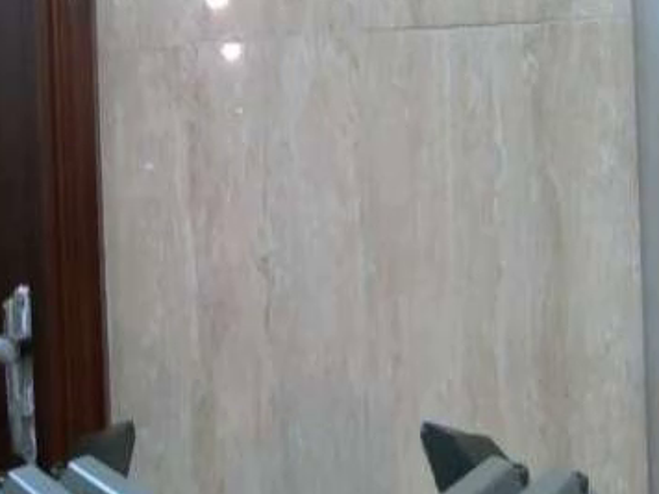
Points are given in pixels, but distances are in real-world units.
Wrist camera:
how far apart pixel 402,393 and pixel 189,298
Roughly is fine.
21 centimeters.
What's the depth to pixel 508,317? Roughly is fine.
59 centimeters.
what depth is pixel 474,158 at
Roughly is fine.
58 centimeters.
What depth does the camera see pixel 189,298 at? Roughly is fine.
55 centimeters.
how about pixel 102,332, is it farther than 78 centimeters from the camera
No.
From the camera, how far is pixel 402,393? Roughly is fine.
58 centimeters.
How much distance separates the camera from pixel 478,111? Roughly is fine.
58 centimeters.
